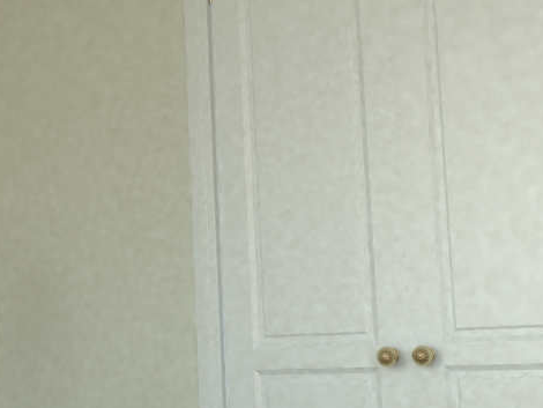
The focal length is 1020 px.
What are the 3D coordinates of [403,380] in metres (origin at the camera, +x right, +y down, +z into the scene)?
(0.45, 0.61, 3.54)

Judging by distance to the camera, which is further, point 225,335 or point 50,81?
point 50,81

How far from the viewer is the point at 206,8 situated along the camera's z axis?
13.0ft

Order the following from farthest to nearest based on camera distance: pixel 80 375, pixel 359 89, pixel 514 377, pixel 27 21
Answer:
pixel 27 21, pixel 80 375, pixel 359 89, pixel 514 377

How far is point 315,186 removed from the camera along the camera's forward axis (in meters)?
3.74

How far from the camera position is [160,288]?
3.94 metres

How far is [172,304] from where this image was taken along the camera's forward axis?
12.8 feet

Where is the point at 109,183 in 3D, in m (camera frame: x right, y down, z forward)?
(-0.65, -0.08, 4.08)

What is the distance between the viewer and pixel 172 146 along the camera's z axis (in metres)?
3.98

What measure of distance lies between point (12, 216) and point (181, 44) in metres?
1.03

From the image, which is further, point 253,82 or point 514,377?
point 253,82

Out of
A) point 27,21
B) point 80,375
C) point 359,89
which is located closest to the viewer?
point 359,89

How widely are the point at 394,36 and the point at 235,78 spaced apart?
0.63 meters

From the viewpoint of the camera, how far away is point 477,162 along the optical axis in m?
3.52

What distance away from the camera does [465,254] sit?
11.5ft

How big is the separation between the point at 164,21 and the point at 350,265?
1234 millimetres

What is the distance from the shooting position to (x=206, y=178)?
388 centimetres

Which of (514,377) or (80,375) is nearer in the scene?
(514,377)

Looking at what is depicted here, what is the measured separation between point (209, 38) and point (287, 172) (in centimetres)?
62

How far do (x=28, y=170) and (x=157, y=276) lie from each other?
2.53 ft

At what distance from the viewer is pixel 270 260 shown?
3.78 m

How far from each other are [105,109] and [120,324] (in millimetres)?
867

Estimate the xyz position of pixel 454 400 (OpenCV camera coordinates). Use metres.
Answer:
(0.61, 0.66, 3.47)
